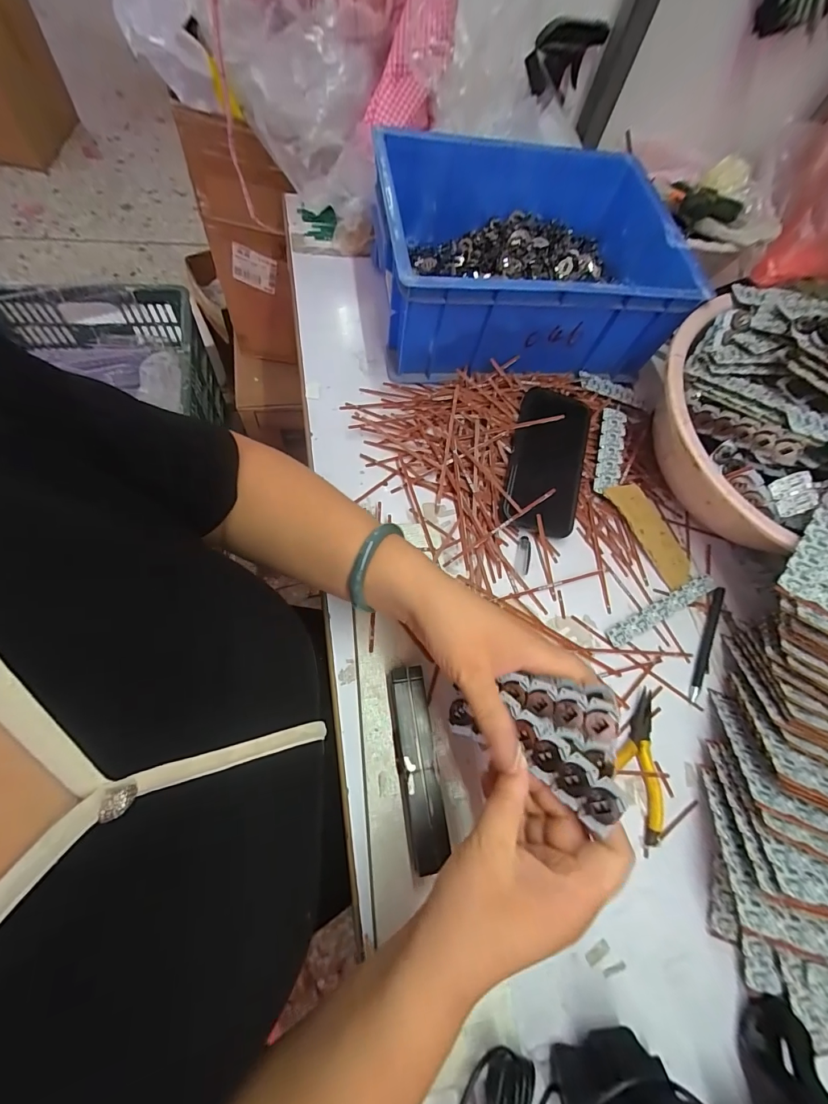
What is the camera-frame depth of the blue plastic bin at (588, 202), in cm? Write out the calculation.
Edges: (378, 265), (699, 265)
Actual size across the view ≈ 38.4 cm
Apparent size = 699 − 378 = 321 px
Focal length ≈ 410 px
Depth = focal length × actual size ÷ apparent size = 410 × 38.4 ÷ 321 = 49.0 cm
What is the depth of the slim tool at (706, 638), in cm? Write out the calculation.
Edges: (719, 587), (693, 702)
Actual size across the view ≈ 12.0 cm
Apparent size = √((719 − 693)² + (702 − 587)²) = 118 px
Depth = focal length × actual size ÷ apparent size = 410 × 12.0 ÷ 118 = 41.7 cm
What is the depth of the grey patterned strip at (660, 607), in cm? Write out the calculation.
Edges: (608, 642), (712, 579)
Actual size across the view ≈ 12.4 cm
Apparent size = √((712 − 608)² + (642 − 579)²) = 122 px
Depth = focal length × actual size ÷ apparent size = 410 × 12.4 ÷ 122 = 41.7 cm
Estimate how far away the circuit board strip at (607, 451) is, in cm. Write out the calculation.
Edges: (611, 407), (600, 494)
Actual size across the view ≈ 10.1 cm
Apparent size = √((611 − 600)² + (494 − 407)²) = 88 px
Depth = focal length × actual size ÷ apparent size = 410 × 10.1 ÷ 88 = 47.1 cm
